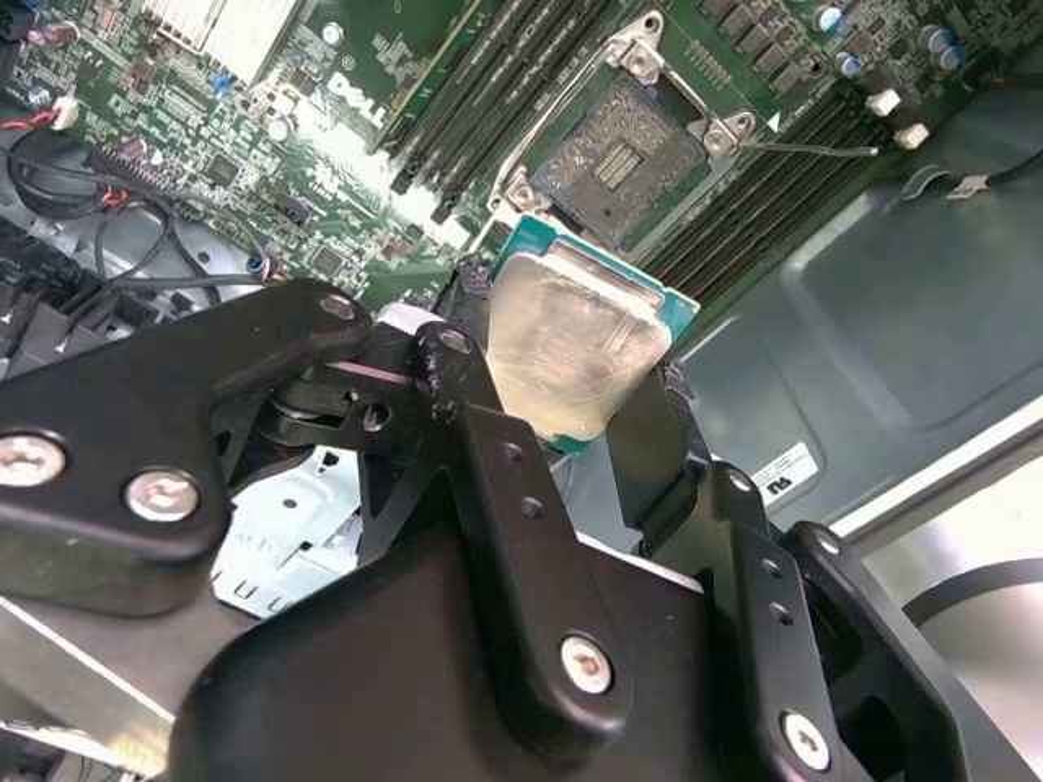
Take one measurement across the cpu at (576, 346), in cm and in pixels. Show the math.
Real size ≈ 4.0 cm
Edge pixels: (489, 297), (638, 381)
Size in pixels = √((638 - 489)² + (381 - 297)²) = 171 px
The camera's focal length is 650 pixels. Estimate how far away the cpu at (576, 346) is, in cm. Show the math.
Depth = focal length · real size / size in pixels = 650 · 4.0 / 171 = 15.2 cm
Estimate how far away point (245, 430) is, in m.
0.09
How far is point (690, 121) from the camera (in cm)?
26.5
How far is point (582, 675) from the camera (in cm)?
6.2
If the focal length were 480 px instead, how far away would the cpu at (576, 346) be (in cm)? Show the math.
Depth = focal length · real size / size in pixels = 480 · 4.0 / 171 = 11.2 cm
